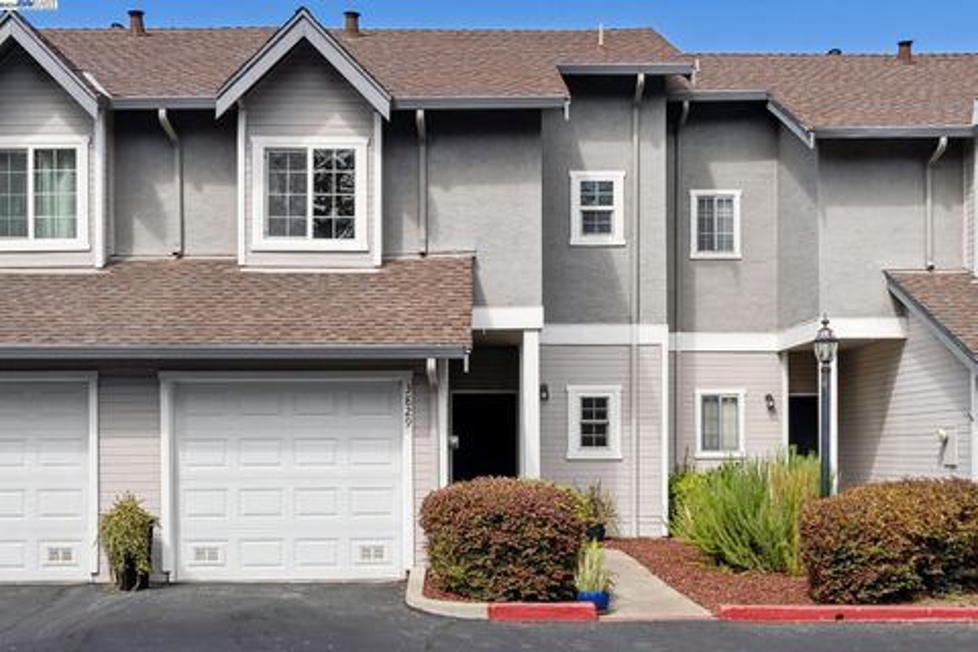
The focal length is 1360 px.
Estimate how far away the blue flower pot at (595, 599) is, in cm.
1393.8
